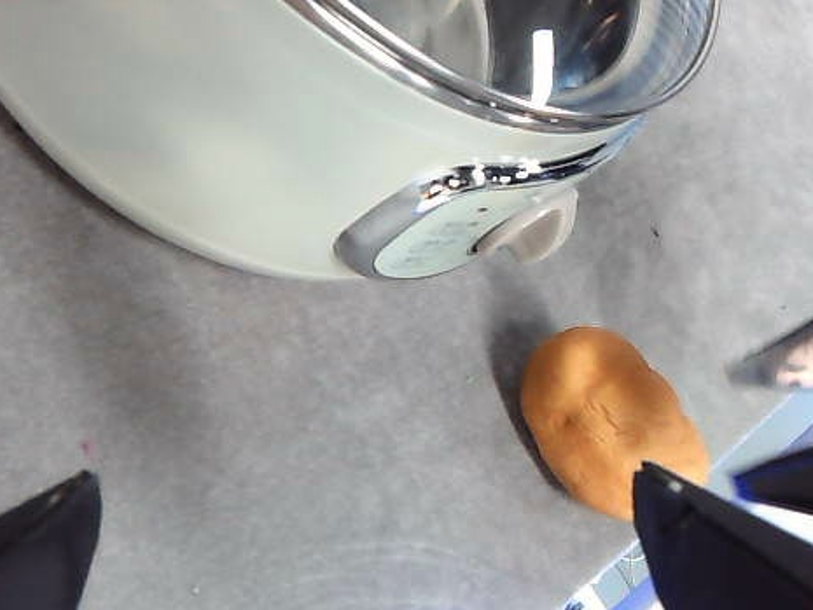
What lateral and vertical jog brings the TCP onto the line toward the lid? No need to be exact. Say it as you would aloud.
Right seven centimetres, up eight centimetres.
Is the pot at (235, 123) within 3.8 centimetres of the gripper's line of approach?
No.
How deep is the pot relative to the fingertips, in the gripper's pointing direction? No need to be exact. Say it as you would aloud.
Ten centimetres.
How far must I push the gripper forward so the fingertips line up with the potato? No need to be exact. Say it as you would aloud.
Nineteen centimetres.
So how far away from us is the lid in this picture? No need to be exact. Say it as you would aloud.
Thirty-four centimetres.
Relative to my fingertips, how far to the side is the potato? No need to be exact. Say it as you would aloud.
Right ten centimetres.
